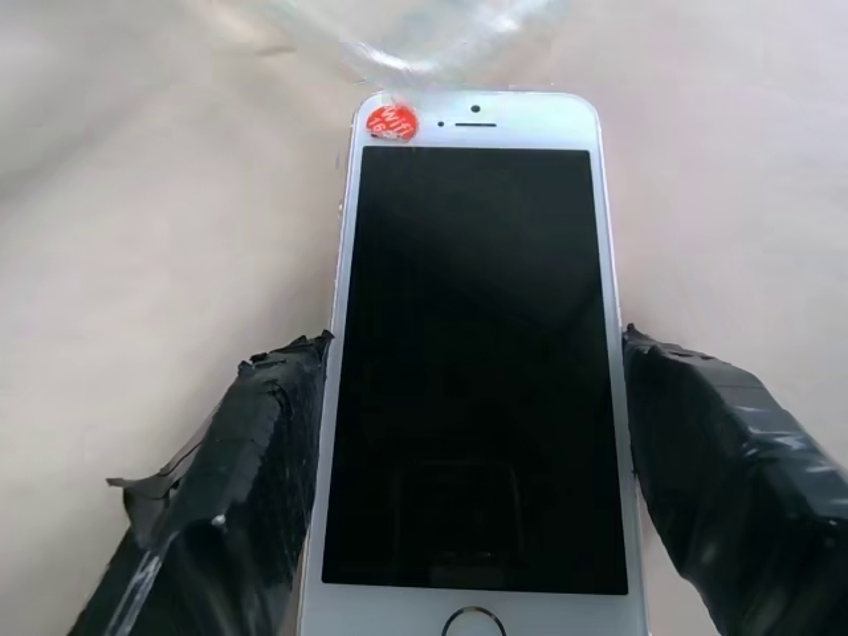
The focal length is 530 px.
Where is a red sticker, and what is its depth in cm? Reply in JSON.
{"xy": [390, 122], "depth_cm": 11.9}
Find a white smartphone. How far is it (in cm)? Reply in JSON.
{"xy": [475, 513], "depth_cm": 8.7}
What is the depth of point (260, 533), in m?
0.06
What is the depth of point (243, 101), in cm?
13.6
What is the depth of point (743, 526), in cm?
6.1
